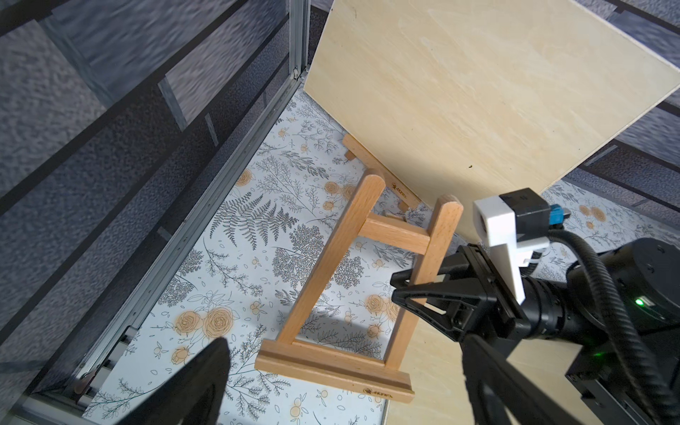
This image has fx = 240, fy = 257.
* **the point at 599,201 distance from the point at 311,86 (cm):** 77
* **sensor-to-point at 215,334 distance (cm):** 34
* **deeper of the point at 366,111 and the point at 139,331:** point at 366,111
* **depth separation the point at 107,353 to the point at 599,201 (cm):** 30
* **less depth (the point at 573,305 vs the point at 311,86):** point at 573,305
